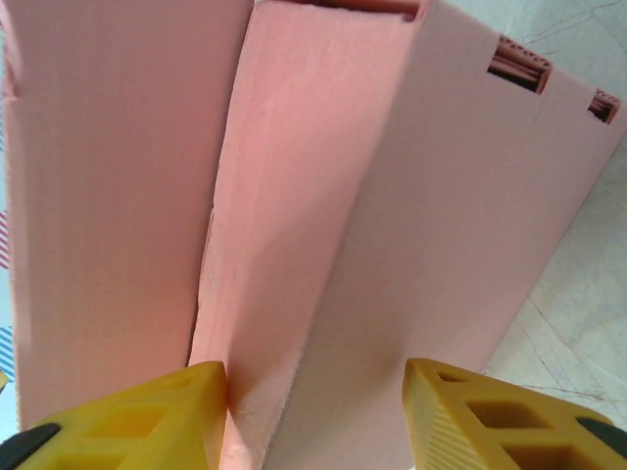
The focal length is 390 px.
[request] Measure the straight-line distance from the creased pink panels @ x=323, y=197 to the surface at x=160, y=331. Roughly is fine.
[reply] 6 cm
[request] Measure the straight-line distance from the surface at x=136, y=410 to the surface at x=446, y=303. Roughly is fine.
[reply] 7 cm
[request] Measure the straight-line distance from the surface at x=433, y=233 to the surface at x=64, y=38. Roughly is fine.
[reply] 7 cm
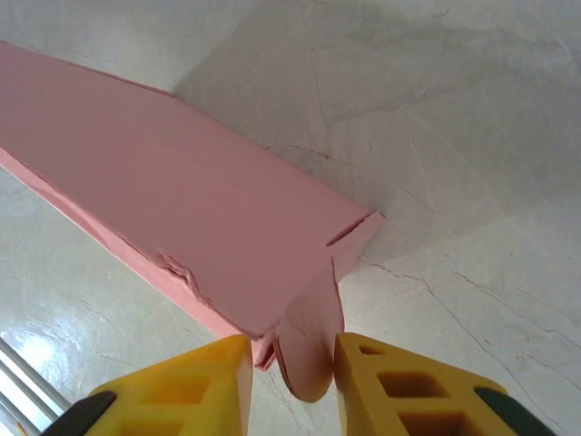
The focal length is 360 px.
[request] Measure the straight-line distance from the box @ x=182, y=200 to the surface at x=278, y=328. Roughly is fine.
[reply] 4 cm
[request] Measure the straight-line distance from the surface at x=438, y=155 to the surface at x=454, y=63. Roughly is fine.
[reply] 4 cm
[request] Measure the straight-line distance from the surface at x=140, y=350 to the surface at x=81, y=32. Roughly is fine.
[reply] 23 cm
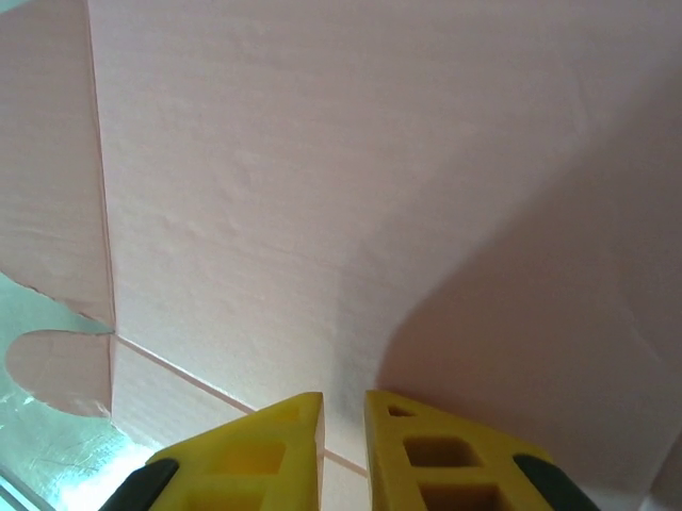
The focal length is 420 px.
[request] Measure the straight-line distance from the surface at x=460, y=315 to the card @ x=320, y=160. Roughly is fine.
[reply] 4 cm
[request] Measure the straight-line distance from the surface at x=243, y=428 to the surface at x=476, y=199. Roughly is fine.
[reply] 6 cm
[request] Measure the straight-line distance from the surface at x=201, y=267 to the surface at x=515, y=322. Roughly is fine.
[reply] 7 cm
